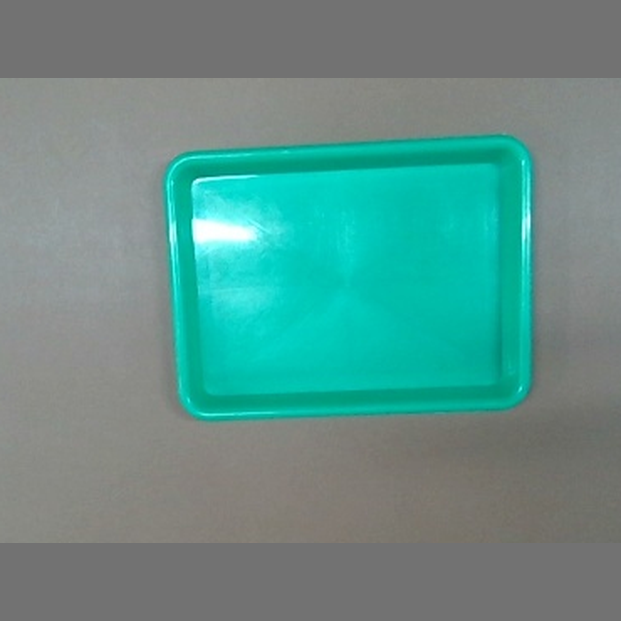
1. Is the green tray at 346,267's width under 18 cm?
Nope.
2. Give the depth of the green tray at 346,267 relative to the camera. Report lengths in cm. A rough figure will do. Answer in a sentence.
The depth is 63 cm.
